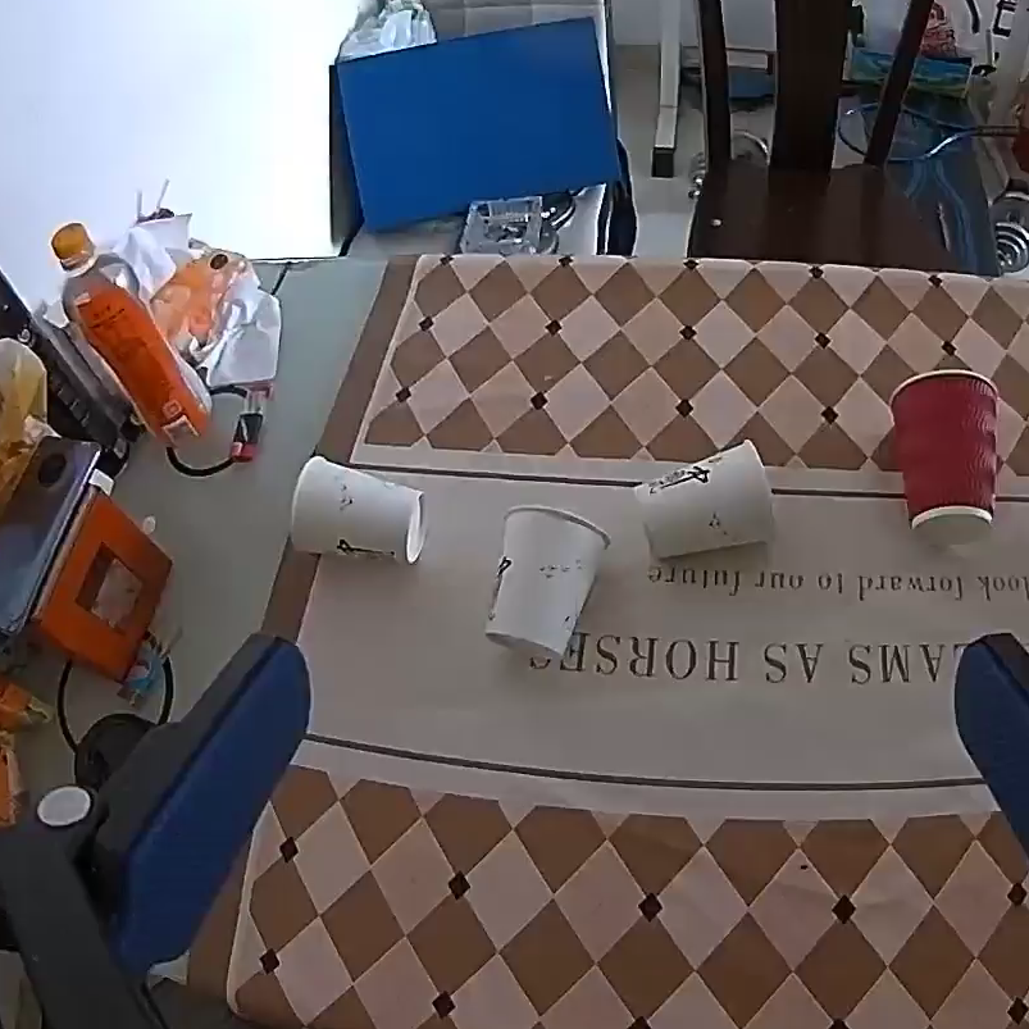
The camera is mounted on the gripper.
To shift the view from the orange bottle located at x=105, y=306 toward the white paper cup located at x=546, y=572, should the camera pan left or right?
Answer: Right
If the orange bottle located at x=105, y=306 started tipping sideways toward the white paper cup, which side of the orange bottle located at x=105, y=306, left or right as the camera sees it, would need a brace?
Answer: Right
